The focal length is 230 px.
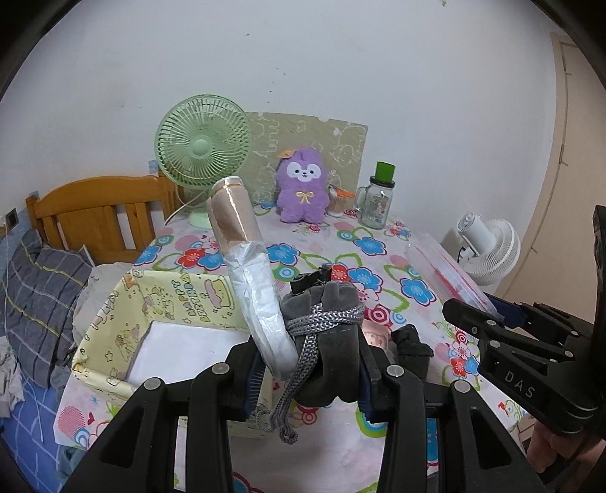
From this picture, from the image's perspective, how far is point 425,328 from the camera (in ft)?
1.141

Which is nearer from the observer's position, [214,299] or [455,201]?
[214,299]

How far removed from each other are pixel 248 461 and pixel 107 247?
940 mm

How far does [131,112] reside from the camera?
460 millimetres

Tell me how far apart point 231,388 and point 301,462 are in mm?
190

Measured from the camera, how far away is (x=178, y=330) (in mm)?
283

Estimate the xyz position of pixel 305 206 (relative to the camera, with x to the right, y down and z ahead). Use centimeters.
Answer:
(0.1, -15.1, 58.9)

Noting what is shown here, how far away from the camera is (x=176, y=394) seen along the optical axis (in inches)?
2.61

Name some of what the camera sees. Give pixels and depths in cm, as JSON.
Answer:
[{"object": "yellow cartoon-print box", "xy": [113, 338], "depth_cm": 18.9}, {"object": "green lid", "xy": [384, 172], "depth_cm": 55.8}, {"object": "long plastic-wrapped roll", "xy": [250, 277], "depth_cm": 9.4}, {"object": "purple plush toy", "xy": [301, 188], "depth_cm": 58.2}, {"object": "green fan", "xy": [202, 152], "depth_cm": 39.8}]

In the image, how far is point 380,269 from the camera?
0.478m

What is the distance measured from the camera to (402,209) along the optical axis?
0.780 m

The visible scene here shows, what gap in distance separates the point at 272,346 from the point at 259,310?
0.61 inches

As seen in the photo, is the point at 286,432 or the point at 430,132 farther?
the point at 430,132

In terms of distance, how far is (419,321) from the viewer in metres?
0.361

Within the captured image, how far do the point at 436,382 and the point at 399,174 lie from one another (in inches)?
25.89

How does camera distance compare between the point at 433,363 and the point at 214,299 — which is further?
the point at 433,363

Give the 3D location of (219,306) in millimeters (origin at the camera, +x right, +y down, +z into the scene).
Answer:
(-105, 51, 270)

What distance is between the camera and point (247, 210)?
0.326 feet
